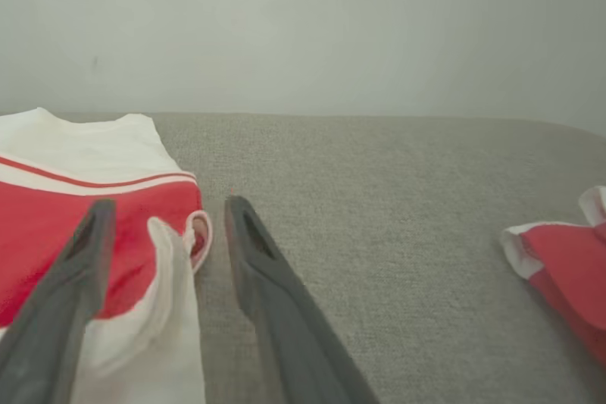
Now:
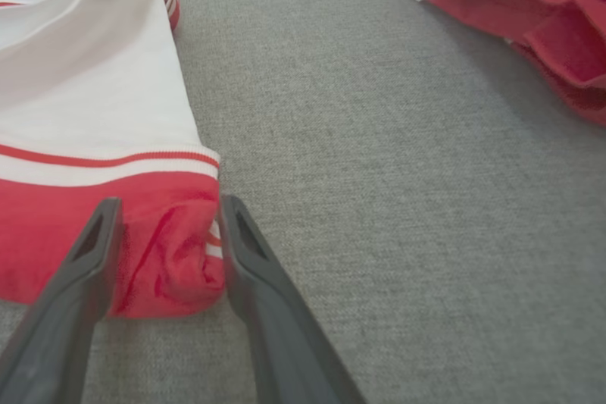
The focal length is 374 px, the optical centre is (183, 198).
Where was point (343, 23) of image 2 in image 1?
[426, 303]
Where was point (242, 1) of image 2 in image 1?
[290, 214]
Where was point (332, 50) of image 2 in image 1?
[416, 364]
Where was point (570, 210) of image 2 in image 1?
out of view
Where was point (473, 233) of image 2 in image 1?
out of view
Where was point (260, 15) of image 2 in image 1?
[313, 253]
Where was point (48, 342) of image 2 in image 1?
on the gripper
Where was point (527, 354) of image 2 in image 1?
out of view
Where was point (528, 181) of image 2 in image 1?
out of view
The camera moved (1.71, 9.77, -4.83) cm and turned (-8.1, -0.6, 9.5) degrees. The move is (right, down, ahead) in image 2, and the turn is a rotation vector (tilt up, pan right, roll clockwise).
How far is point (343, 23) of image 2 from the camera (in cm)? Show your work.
Match in image 1: (426, 303)
Lens distortion: small
With the camera's turn undone = (426, 303) rotated by (8.1, 0.6, -9.5) degrees = (436, 208)
Shift in y = 208 - 23 = 185 px
Pixels from centre = 208 - 198 = 10 px
Depth = (focal length · move down - pixels from centre · move ahead) / shift = (374 · 9.77 - 10 · (-4.83)) / 185 = (3653.98 - (-48.3)) / 185 = 3702.28 / 185 = 20.0 cm
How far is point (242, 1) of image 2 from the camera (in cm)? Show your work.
Match in image 1: (290, 214)
Lens distortion: small
With the camera's turn undone = (290, 214) rotated by (8.1, 0.6, -9.5) degrees = (292, 143)
Shift in y = 143 - 1 = 142 px
Pixels from centre = 143 - 198 = -55 px
Depth = (focal length · move down - pixels from centre · move ahead) / shift = (374 · 9.77 - (-55) · (-4.83)) / 142 = (3653.98 - 265.65) / 142 = 3388.33 / 142 = 23.9 cm
